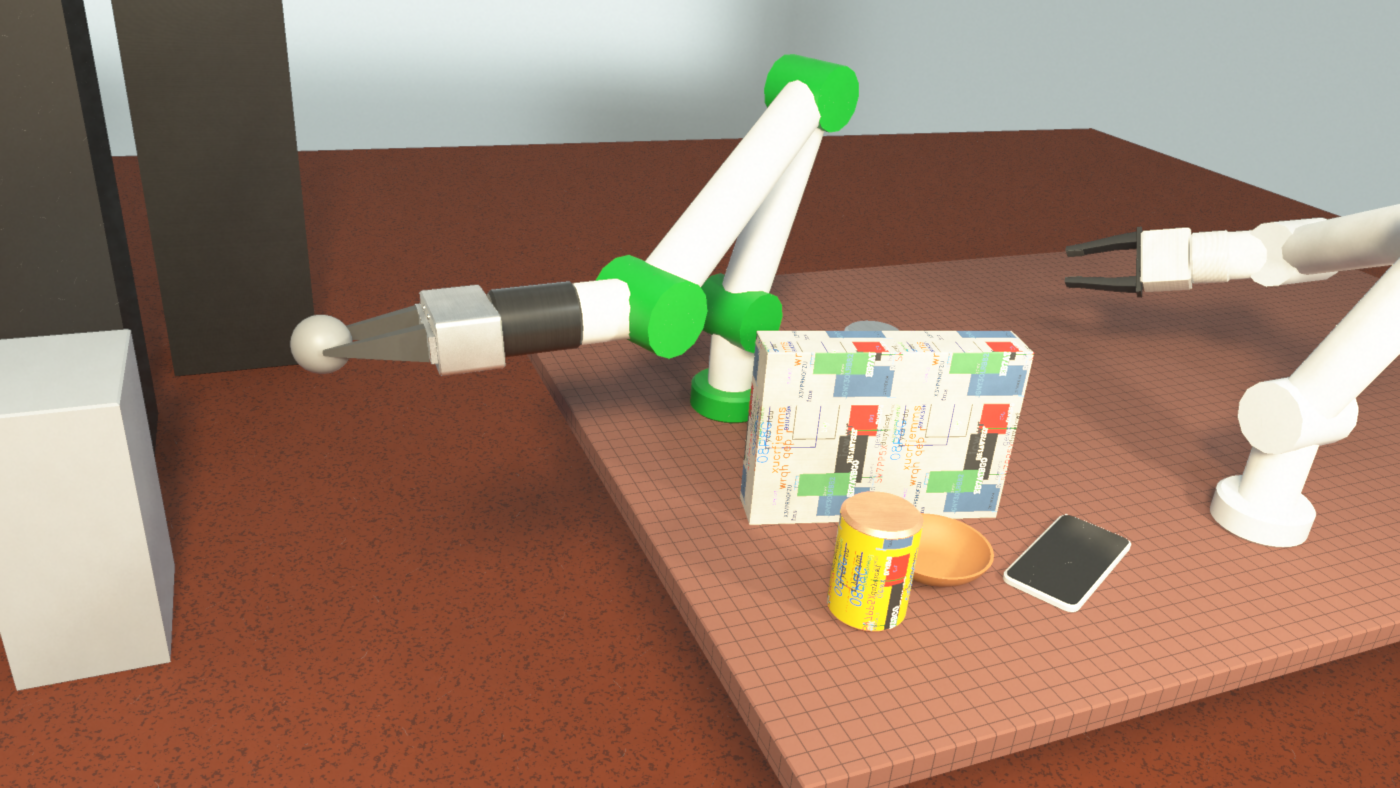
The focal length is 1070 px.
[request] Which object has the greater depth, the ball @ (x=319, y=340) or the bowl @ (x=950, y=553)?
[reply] That would be the bowl.
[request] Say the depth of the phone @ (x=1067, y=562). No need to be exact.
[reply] I'd estimate 43 in.
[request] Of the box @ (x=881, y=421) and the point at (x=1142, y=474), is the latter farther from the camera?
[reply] Yep
